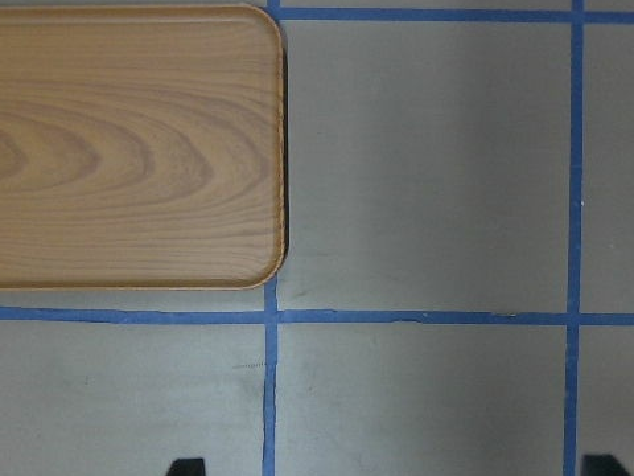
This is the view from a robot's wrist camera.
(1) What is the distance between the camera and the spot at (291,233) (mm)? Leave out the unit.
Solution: 493
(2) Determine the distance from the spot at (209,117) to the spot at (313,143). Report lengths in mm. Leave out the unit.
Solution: 86
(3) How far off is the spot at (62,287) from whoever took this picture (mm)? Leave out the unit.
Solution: 496
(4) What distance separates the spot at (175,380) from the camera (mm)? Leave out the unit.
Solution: 497
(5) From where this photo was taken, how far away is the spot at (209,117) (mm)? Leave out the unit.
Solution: 493
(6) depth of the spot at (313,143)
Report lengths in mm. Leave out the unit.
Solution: 492
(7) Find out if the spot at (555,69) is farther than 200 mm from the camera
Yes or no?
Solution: Yes.
